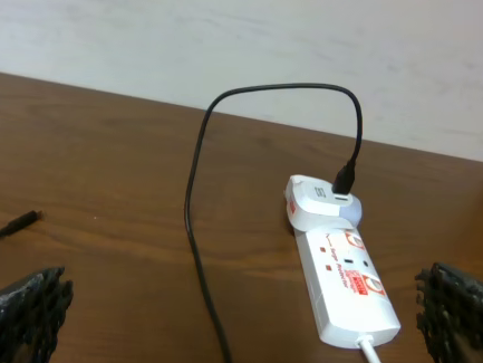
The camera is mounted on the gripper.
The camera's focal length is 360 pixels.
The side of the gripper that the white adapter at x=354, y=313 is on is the right.
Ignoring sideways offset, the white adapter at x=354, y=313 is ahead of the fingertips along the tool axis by 13.9cm.
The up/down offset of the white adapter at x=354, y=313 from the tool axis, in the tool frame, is 15.0cm down.
